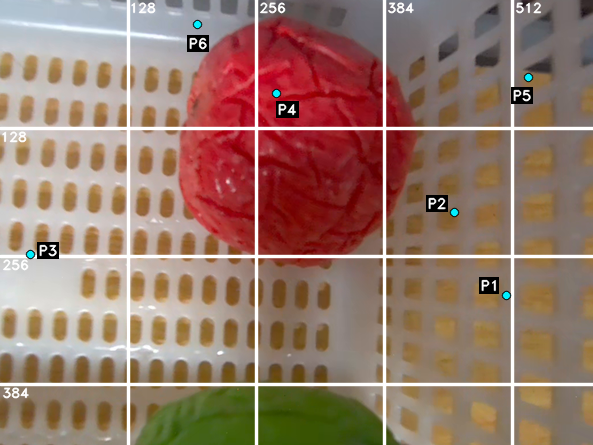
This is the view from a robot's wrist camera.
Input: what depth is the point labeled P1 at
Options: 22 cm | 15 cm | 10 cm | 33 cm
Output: 10 cm
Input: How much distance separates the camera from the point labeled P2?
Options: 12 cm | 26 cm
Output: 12 cm
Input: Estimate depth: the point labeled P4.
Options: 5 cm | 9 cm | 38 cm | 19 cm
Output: 9 cm
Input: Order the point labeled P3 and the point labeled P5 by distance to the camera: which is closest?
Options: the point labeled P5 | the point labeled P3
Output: the point labeled P5
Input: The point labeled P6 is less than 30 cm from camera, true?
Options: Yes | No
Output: Yes
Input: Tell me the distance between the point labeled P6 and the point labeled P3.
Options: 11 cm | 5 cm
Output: 11 cm
